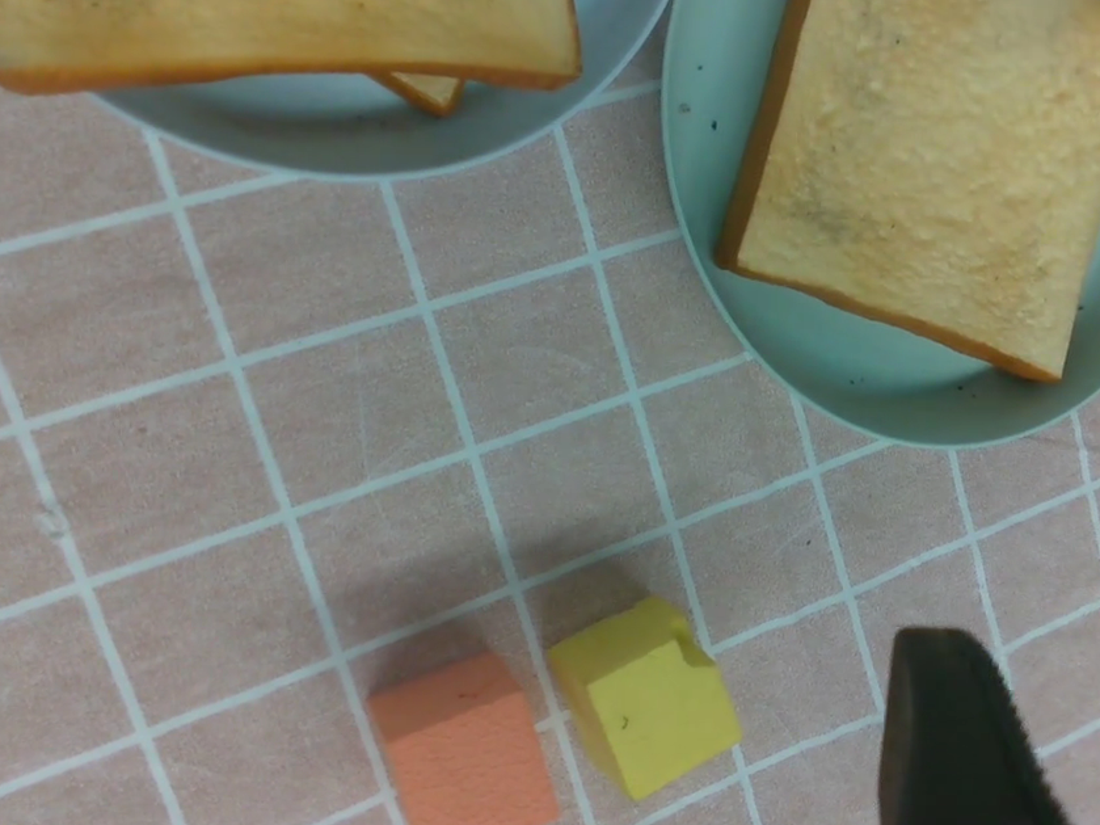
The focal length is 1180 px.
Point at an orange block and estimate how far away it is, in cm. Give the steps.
Pixel: (450, 719)
Edge pixels: (394, 784), (537, 735)
Apparent size = sqrt((537 - 394)^2 + (784 - 735)^2) = 151 px
True size: about 3.6 cm
Distance from the camera = focal length * true size / apparent size = 1180 * 3.6 / 151 = 28.1 cm
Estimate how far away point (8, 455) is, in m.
0.277
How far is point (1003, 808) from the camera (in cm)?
8.5
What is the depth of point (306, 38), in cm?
24.4
